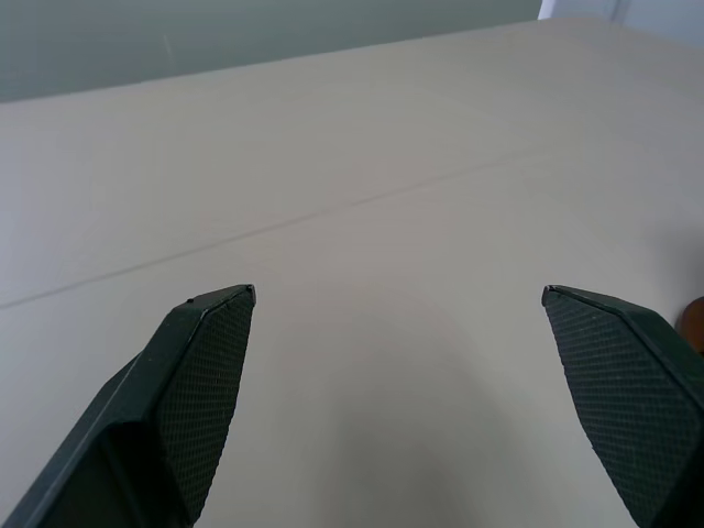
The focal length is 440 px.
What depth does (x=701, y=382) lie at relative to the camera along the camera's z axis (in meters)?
0.060

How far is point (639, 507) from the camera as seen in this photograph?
0.068 meters

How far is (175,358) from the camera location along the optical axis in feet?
0.211

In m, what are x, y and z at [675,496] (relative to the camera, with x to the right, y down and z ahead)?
(0.046, 0.033, 0.061)

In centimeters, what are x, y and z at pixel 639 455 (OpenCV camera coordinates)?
(4.6, 3.0, 6.8)

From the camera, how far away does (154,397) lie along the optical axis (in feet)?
0.191

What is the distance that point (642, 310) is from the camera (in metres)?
0.075

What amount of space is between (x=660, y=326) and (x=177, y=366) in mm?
77

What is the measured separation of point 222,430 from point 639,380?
7.2 cm

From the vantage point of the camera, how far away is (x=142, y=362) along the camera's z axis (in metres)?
0.064

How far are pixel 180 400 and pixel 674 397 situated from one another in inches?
2.81

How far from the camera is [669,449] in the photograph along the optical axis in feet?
0.203

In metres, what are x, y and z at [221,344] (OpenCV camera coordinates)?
(-0.024, 0.015, 0.081)

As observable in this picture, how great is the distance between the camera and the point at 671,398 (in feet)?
0.201

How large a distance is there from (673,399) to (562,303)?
0.035 meters

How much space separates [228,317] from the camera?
0.085 meters

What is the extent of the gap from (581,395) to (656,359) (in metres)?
0.024

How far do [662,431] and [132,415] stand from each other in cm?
7.5
